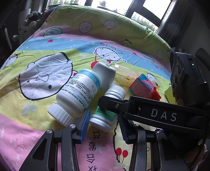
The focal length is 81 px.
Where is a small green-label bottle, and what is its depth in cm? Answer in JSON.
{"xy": [107, 113], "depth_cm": 10.7}
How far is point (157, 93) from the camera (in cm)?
16.5
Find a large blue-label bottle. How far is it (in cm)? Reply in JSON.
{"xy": [77, 90], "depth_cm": 10.7}
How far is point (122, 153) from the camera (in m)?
0.103
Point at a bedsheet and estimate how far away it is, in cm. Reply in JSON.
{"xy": [65, 46], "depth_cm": 24.5}
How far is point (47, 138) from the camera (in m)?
0.051
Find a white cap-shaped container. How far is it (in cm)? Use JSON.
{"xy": [105, 73], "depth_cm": 15.3}
